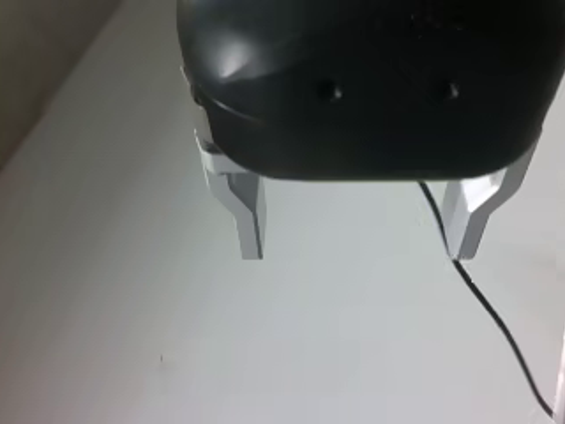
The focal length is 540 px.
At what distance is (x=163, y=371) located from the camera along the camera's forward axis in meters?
1.28

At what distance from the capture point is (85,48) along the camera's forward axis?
232.6 centimetres

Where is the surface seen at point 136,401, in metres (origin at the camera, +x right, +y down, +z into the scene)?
(-0.339, 0.443, 1.266)

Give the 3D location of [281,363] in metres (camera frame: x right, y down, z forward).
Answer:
(-0.002, 0.328, 1.157)

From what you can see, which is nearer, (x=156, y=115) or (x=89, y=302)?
(x=89, y=302)

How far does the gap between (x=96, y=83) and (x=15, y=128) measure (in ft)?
1.13

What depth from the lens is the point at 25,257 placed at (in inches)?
69.27

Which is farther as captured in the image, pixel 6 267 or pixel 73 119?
pixel 73 119

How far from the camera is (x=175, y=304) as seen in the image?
1.38 metres

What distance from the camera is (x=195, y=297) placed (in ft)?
4.50

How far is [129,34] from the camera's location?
2.30 meters

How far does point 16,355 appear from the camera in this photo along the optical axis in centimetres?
152.1

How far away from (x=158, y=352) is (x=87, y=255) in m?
0.48

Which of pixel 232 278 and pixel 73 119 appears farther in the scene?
pixel 73 119

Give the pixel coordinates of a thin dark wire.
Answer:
[504, 329]

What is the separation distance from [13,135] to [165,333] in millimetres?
1218

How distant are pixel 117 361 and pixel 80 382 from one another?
0.11 m

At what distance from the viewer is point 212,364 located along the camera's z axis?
1.23 meters
